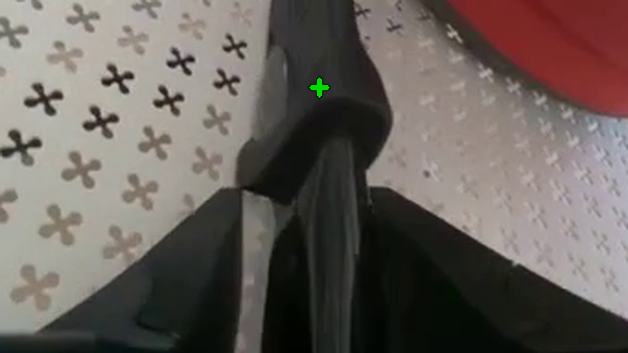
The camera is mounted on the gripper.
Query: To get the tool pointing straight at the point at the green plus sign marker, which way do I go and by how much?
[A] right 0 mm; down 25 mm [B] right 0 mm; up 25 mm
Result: B
